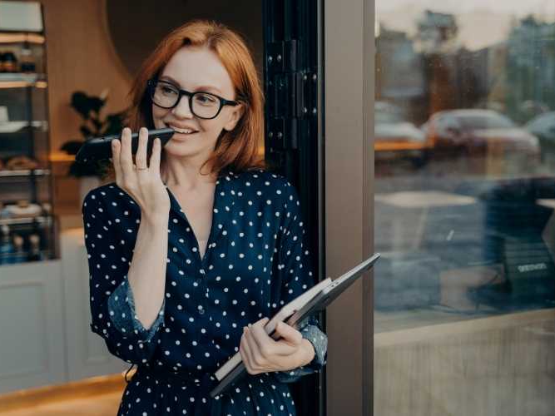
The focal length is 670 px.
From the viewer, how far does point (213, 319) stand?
113 centimetres

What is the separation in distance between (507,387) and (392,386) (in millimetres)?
332

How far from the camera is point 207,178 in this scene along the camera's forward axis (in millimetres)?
1225

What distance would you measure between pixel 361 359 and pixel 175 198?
0.51 metres

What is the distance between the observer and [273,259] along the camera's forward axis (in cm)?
120

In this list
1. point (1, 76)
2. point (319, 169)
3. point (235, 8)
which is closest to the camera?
point (319, 169)

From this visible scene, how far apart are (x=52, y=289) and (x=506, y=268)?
7.48ft

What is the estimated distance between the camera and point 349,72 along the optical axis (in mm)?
1267

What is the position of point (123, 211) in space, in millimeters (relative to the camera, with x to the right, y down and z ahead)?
(-265, 6, 1154)

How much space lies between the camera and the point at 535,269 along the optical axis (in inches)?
63.8

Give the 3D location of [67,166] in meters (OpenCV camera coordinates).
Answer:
(-1.19, -0.23, 3.81)

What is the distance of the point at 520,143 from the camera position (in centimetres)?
157

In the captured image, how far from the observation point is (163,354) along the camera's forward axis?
3.69 ft

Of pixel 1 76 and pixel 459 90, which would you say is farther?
pixel 1 76

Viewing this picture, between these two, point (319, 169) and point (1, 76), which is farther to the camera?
point (1, 76)

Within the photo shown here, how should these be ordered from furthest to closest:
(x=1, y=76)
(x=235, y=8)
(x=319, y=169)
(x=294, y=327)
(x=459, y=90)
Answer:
(x=235, y=8) → (x=1, y=76) → (x=459, y=90) → (x=319, y=169) → (x=294, y=327)

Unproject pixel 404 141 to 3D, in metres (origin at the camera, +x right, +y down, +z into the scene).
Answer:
(0.28, -0.15, 1.48)

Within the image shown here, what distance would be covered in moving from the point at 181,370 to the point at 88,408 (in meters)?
2.29

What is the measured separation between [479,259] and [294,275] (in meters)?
0.61

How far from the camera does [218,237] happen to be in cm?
116

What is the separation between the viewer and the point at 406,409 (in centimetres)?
158

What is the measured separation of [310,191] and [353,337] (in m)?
0.31

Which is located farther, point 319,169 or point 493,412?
point 493,412
